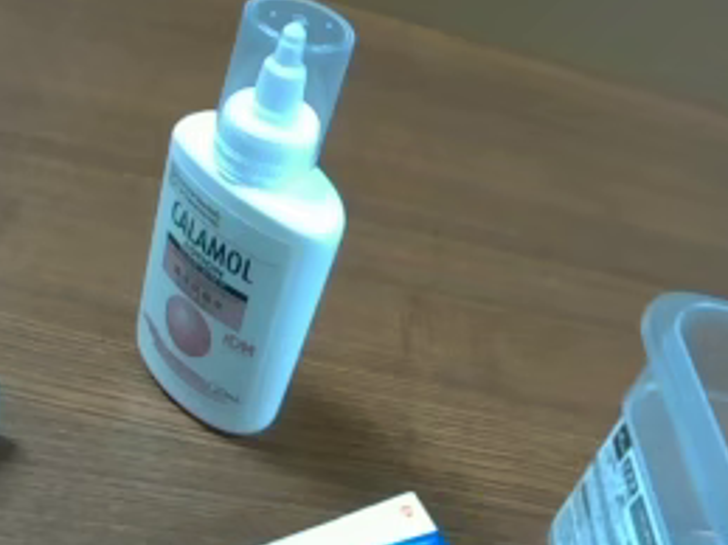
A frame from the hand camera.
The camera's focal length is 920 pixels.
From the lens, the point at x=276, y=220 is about 9.7 in away.
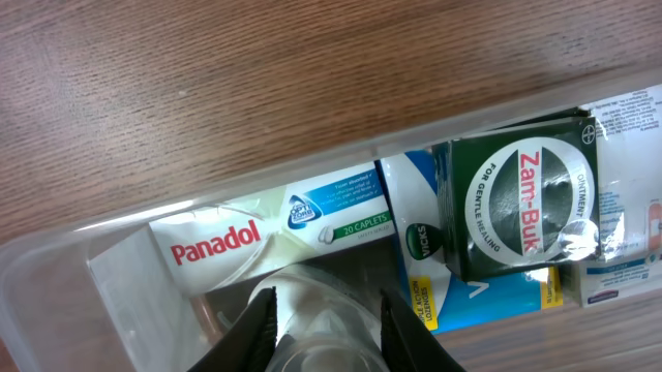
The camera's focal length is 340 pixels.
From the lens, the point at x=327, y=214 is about 6.5 in away.
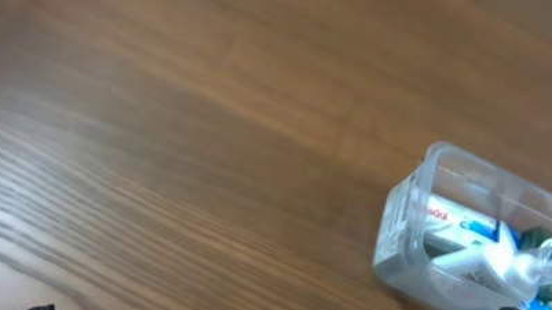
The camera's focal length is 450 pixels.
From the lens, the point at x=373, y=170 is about 20.2 in away.
